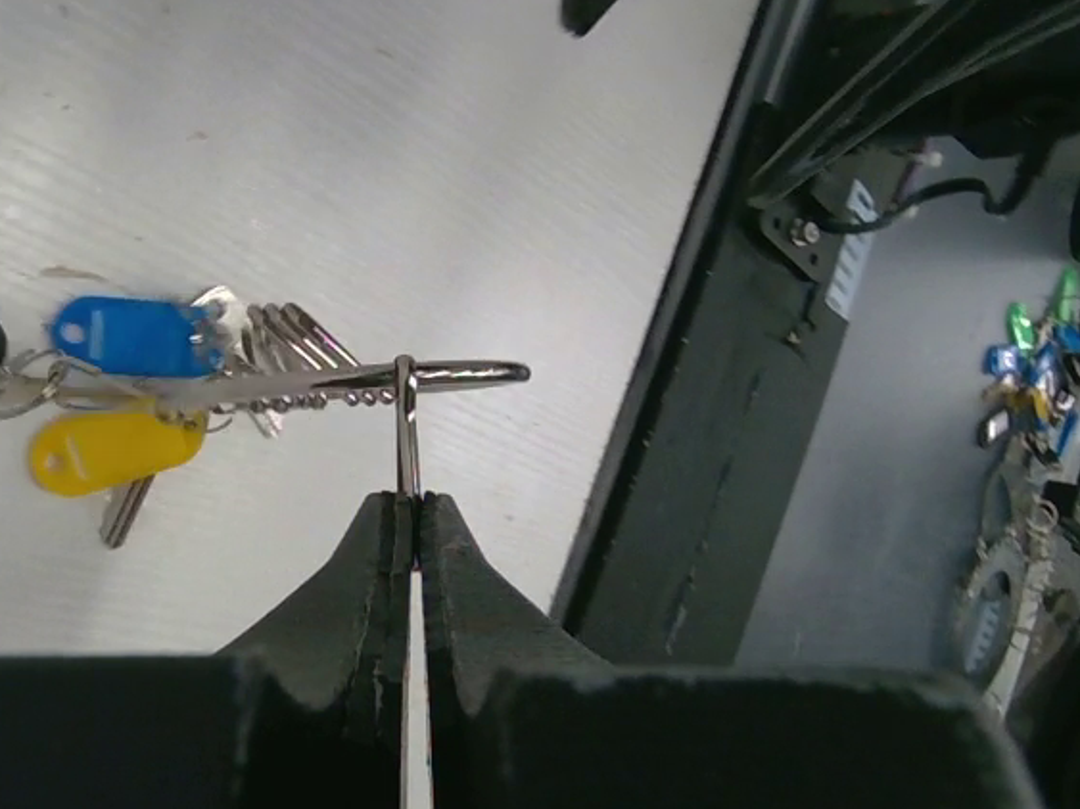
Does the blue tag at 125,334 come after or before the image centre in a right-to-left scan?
after

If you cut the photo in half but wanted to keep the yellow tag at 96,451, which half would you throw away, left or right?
right

